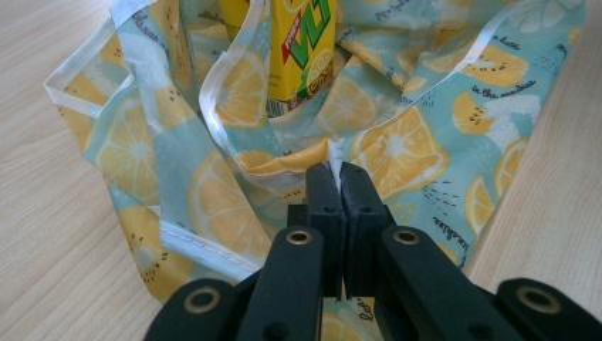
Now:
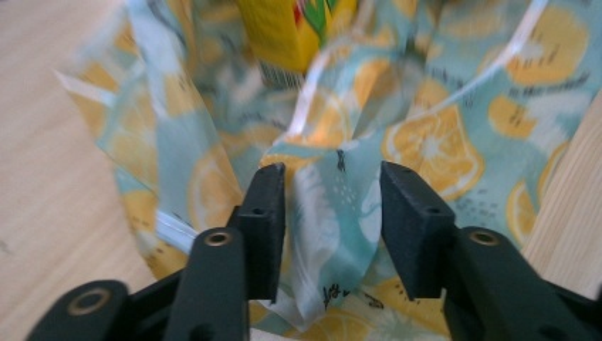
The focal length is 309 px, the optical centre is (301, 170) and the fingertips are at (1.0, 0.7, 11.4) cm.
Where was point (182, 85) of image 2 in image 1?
[173, 99]
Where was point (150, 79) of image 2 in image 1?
[141, 92]
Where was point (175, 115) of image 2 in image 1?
[169, 128]
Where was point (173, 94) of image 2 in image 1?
[165, 107]
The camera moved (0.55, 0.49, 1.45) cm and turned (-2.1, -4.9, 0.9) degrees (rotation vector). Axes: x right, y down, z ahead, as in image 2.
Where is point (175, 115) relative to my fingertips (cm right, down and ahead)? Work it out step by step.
In image 1: (169, 128)
Lens distortion: small
With the camera's turn undone = (169, 128) rotated by (2.1, 4.9, -0.9) degrees = (198, 120)
Parallax in x = 198 - 175 = 23 px
Pixels from centre = 198 - 301 = -103 px
Depth = (focal length * move right - pixels from centre * move ahead) / parallax = (309 * 0.55 - (-103) * 1.45) / 23 = (169.95 - (-149.35)) / 23 = 319.3 / 23 = 13.9 cm
Right of the camera = (x - centre x) * depth / focal length = (175 - 301) * 13.9 / 309 = -5.7 cm
Down from the camera = (y - centre y) * depth / focal length = (115 - 170) * 13.9 / 309 = -2.5 cm
Offset = (right, down, depth) - fingertips = (-5.7, -2.5, 13.9) - (1.0, 0.7, 11.4) = (-6.7, -3.2, 2.5) cm
If I closed now, would that point be between the fingertips? no
